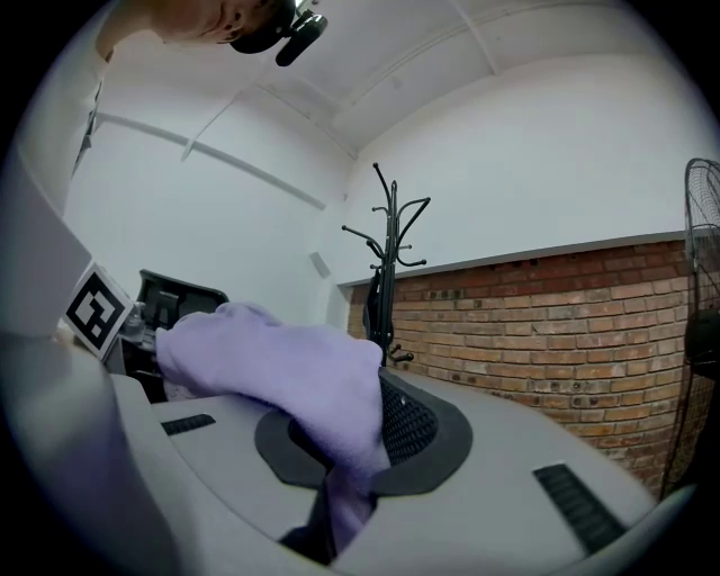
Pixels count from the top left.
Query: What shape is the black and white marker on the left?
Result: It's square.
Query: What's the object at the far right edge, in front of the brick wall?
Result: a black caged fan
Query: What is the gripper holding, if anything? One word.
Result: cloth
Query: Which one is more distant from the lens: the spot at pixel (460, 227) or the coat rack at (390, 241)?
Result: the spot at pixel (460, 227)
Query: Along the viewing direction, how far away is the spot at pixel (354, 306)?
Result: 1353 mm
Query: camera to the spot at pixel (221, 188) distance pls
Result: 906 mm
